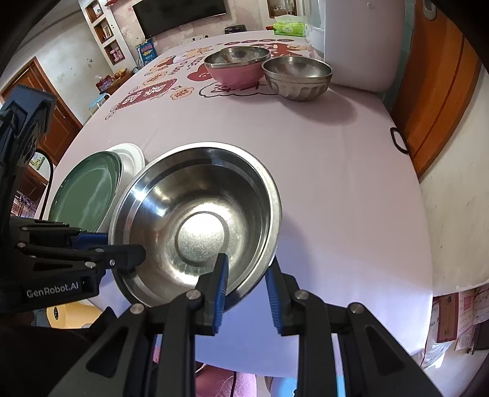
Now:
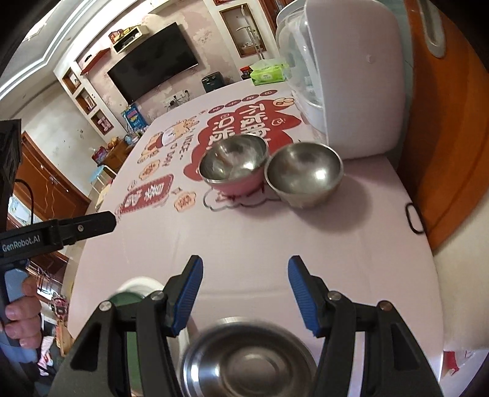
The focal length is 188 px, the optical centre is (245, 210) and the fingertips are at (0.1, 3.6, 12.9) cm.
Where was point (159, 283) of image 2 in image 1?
[137, 147]
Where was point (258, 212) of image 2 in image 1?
[248, 99]
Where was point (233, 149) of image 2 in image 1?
[238, 53]
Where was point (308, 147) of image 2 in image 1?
[305, 60]
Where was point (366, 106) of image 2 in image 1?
[363, 40]
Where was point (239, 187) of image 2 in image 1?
[235, 75]
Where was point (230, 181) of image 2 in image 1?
[228, 66]
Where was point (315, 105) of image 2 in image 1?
[318, 28]
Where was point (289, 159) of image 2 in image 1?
[286, 64]
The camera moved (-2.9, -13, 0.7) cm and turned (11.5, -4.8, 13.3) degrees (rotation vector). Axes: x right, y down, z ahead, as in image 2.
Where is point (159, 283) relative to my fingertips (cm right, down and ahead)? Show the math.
In image 1: (137, 147)
Lens distortion: too large to triangulate
Estimated depth ~ 26.3 cm
Right of the camera ~ -13.8 cm
Down from the camera ~ 11.7 cm
Offset = (right, down, depth) - fingertips = (-13.8, 11.7, 26.3) - (0.1, 3.6, 12.9) = (-13.9, 8.1, 13.4) cm
If I closed now, would that point be between the fingertips? no
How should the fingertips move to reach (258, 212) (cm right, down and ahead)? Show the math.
In image 1: (248, 99)
Lens distortion: too large to triangulate
Estimated depth ~ 29.8 cm
Right of the camera = (x - centre x) * depth / focal length = (258 - 245) * 29.8 / 188 = 2.1 cm
Down from the camera = (y - centre y) * depth / focal length = (212 - 210) * 29.8 / 188 = 0.3 cm
Offset = (right, down, depth) - fingertips = (2.1, 0.3, 29.8) - (0.1, 3.6, 12.9) = (2.0, -3.3, 16.9) cm
If I closed now, would that point be between the fingertips? no
